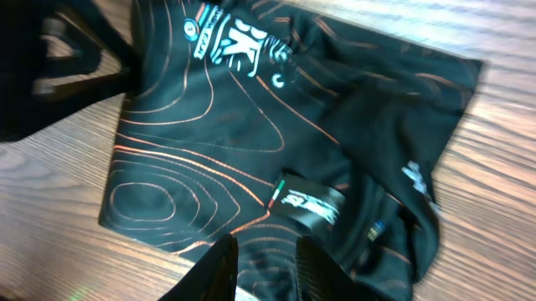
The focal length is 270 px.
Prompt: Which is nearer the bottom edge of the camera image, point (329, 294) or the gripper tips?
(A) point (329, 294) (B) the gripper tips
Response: A

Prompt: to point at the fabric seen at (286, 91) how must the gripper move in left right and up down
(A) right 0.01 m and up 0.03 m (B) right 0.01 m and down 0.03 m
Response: A

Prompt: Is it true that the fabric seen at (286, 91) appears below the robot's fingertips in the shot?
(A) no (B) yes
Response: A

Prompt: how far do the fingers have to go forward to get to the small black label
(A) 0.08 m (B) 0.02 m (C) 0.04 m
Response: A

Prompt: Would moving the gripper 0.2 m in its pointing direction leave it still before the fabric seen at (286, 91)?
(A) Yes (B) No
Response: B

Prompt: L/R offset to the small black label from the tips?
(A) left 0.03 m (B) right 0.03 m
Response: B

